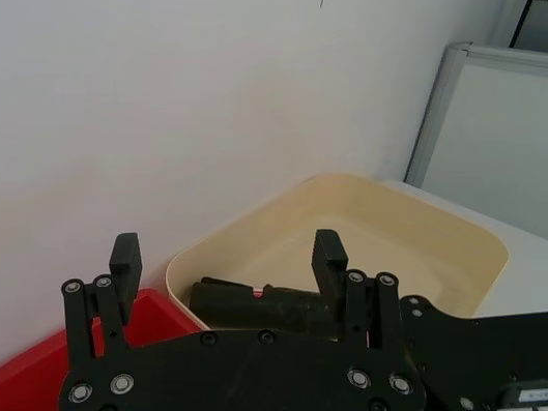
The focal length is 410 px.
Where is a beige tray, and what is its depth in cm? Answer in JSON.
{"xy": [445, 260], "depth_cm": 50.7}
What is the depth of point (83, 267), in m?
0.333
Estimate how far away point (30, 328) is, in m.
0.319
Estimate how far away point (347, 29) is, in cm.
46.3
